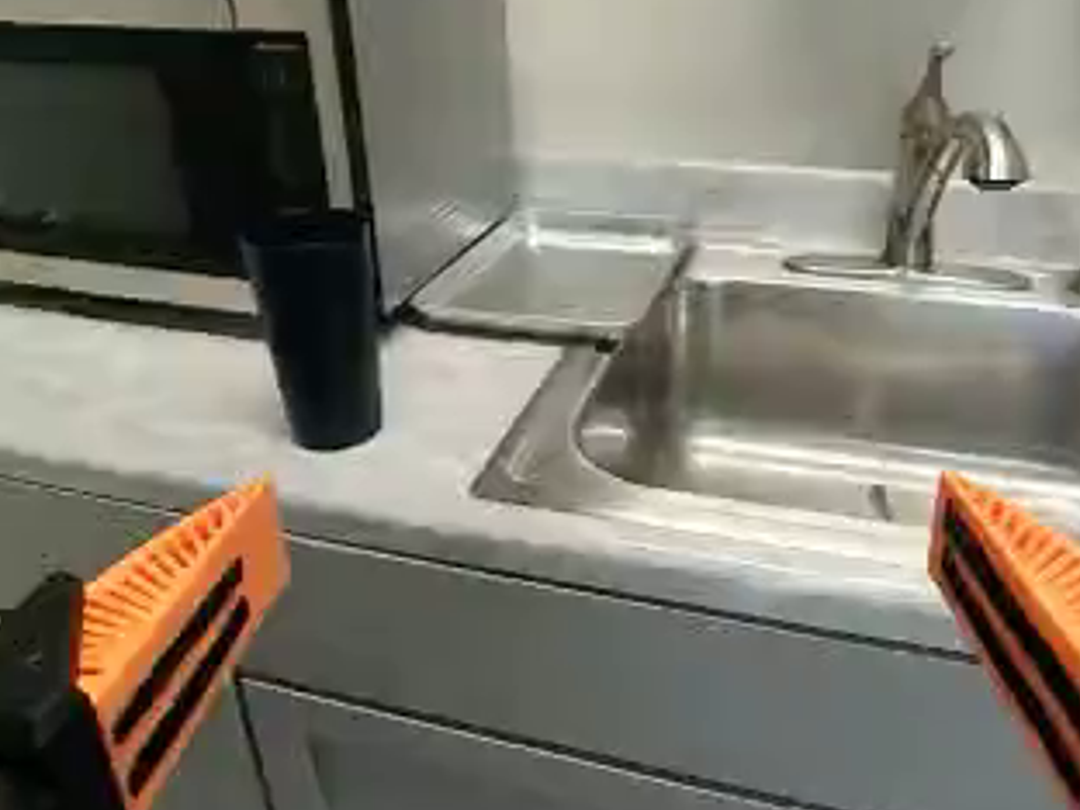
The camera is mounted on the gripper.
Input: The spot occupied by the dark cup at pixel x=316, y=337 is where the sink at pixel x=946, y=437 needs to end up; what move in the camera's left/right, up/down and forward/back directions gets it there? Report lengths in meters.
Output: left by 0.584 m, up by 0.122 m, back by 0.328 m
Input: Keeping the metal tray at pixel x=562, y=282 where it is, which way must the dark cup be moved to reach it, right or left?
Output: right
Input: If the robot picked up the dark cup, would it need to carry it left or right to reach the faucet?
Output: right
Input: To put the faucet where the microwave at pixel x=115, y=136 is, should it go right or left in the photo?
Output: left
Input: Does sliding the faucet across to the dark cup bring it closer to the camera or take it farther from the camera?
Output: closer
